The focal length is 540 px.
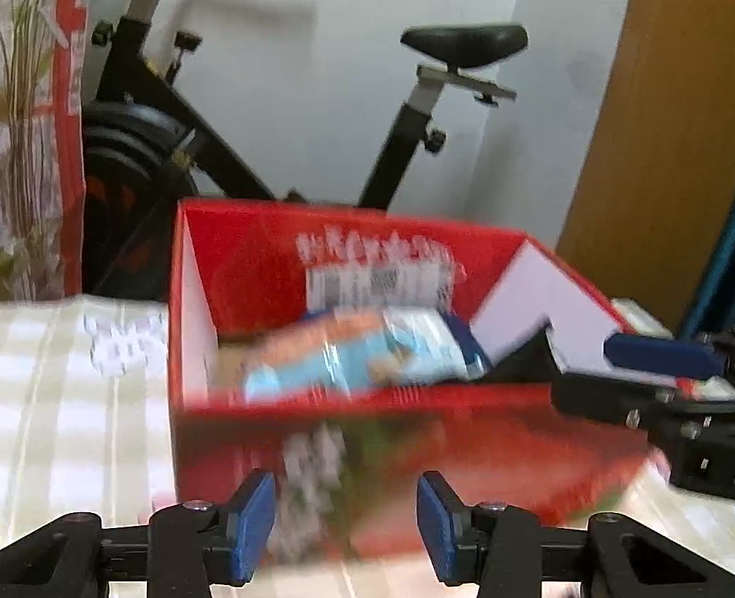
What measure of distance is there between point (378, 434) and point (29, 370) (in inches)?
12.07

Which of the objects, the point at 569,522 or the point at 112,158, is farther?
the point at 112,158

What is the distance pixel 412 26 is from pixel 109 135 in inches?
29.55

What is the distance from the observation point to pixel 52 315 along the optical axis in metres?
0.443

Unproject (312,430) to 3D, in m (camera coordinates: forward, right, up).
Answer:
(0.221, -0.023, -0.055)

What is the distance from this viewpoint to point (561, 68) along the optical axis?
0.976 meters

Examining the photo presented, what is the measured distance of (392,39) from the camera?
121.5cm

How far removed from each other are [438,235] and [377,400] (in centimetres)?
25.4

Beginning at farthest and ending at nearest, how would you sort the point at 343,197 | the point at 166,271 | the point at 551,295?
the point at 343,197 > the point at 166,271 > the point at 551,295

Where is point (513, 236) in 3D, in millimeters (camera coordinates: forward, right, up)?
(475, 132, 58)

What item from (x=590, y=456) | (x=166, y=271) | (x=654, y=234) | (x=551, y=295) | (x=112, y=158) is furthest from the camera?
(x=166, y=271)

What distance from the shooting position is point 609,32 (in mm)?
790

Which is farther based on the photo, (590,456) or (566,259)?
(566,259)

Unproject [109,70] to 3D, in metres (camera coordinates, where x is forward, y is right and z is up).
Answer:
(0.910, -0.498, 0.464)

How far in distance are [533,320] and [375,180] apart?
2.319ft

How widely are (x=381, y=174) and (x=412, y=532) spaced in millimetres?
888

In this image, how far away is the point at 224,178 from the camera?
3.468 feet

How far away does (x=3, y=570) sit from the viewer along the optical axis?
0.064m

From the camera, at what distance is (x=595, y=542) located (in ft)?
0.272

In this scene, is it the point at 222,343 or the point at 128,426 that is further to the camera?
the point at 222,343

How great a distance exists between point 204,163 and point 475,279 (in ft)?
2.446

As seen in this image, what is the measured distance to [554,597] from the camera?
26.4cm

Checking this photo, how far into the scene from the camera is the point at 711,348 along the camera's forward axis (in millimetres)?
205
